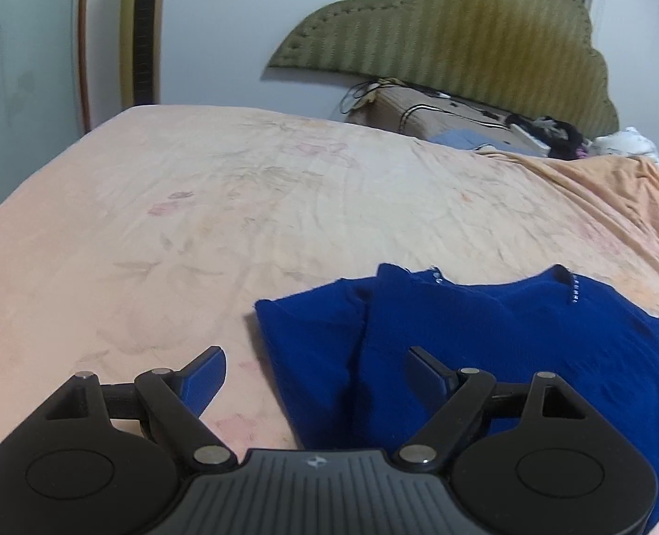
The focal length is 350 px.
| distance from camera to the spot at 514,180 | 22.4 inches |
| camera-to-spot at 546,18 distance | 42.3 inches |
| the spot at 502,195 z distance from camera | 19.5 inches |
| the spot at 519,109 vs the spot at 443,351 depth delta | 46.6 inches |
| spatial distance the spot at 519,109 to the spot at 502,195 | 51.6 inches |
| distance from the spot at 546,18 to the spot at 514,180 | 51.6 inches |
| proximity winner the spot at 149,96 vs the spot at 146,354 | the spot at 146,354 |
